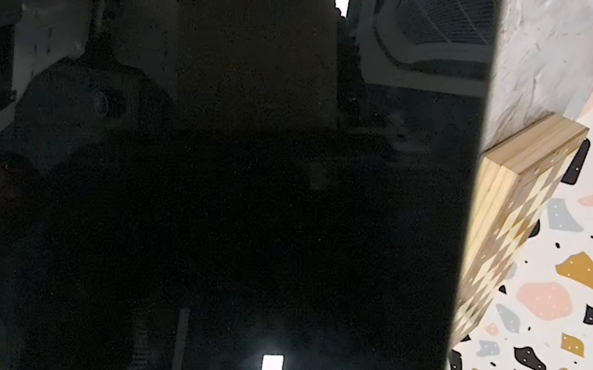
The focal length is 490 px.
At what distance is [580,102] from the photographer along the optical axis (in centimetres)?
49.9

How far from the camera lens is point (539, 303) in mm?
669

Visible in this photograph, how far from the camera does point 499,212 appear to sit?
387 millimetres

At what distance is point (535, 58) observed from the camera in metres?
0.357

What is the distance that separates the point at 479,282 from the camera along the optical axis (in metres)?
0.463

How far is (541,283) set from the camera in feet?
2.161

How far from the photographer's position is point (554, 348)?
0.675 meters

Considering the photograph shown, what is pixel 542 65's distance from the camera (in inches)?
14.79
